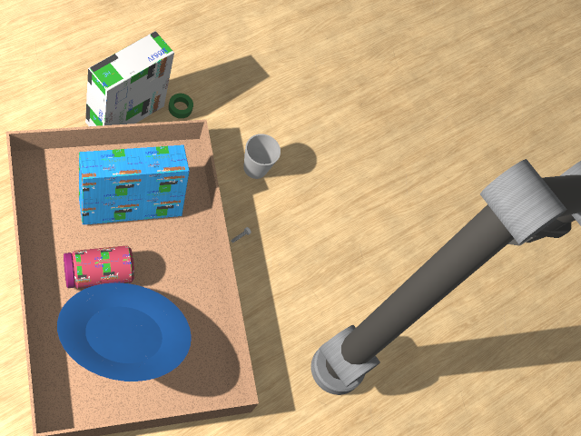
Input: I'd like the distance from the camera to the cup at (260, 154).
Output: Approx. 1.97 meters
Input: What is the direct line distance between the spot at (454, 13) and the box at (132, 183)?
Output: Approx. 0.99 meters
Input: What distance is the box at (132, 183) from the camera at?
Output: Approx. 1.74 meters
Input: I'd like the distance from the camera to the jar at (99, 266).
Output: Approx. 1.73 meters
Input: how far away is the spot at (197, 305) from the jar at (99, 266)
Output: Approx. 0.21 meters
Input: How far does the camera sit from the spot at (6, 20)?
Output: Approx. 1.99 meters
